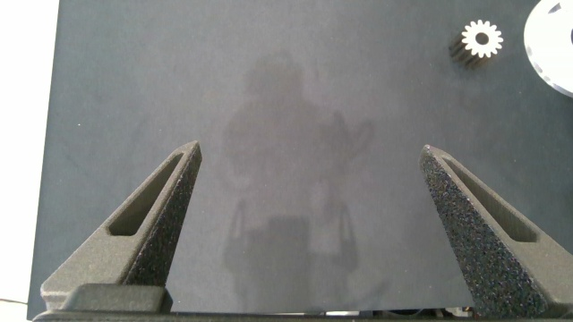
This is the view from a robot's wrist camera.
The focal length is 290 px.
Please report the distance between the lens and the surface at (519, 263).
2.8 inches
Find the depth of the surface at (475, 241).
3.4 inches
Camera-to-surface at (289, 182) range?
11.8 inches
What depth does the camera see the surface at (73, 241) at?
11.2 inches
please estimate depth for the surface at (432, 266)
11.4 inches
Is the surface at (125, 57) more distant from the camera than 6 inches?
yes
